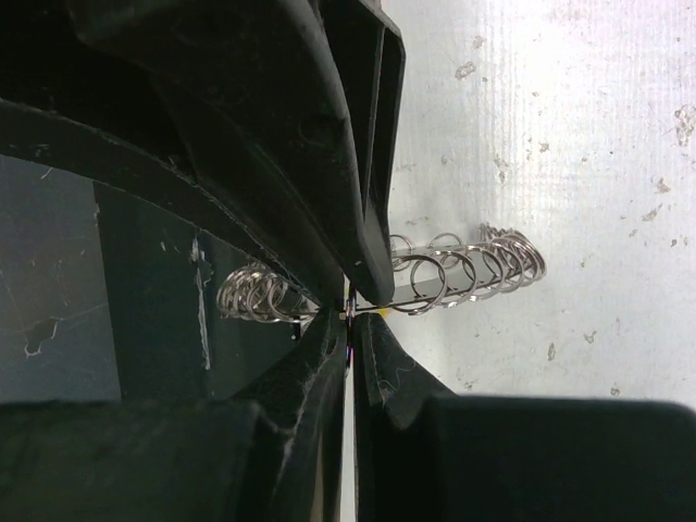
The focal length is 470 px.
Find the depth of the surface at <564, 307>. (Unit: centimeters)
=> Approx. 27.8 cm
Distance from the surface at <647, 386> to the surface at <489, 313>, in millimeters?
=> Approx. 103 mm
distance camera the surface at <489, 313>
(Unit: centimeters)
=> Approx. 28.6 cm
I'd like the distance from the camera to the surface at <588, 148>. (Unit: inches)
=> Approx. 10.3 in
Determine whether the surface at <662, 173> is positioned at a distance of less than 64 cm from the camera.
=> Yes
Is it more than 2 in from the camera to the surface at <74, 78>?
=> Yes
